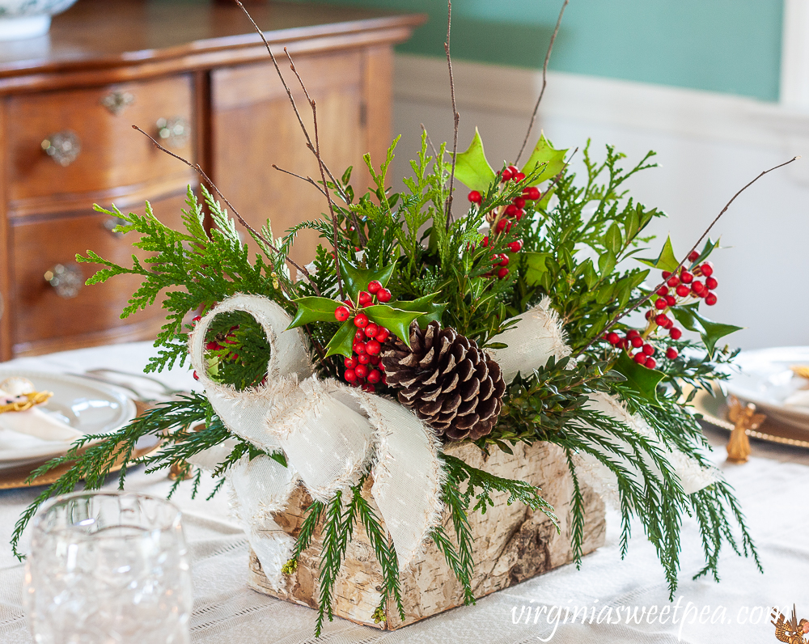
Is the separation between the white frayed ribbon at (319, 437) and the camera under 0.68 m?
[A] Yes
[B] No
[B]
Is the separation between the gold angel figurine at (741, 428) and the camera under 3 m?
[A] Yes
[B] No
[A]
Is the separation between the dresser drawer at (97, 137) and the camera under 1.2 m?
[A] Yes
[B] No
[B]
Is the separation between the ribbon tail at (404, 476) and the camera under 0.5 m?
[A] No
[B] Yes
[A]
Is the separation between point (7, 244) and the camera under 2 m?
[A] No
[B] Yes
[A]
